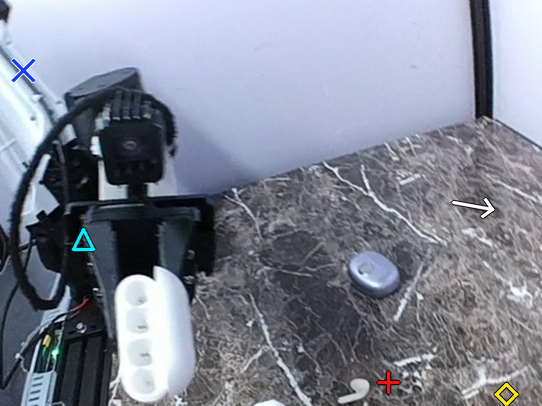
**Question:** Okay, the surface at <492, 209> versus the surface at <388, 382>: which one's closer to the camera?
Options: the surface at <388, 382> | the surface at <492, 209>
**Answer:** the surface at <388, 382>

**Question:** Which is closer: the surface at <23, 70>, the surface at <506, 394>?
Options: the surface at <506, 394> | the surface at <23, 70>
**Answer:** the surface at <506, 394>

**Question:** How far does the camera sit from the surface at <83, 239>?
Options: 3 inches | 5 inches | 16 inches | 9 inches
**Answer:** 9 inches

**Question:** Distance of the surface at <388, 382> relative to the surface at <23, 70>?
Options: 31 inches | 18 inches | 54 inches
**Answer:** 18 inches

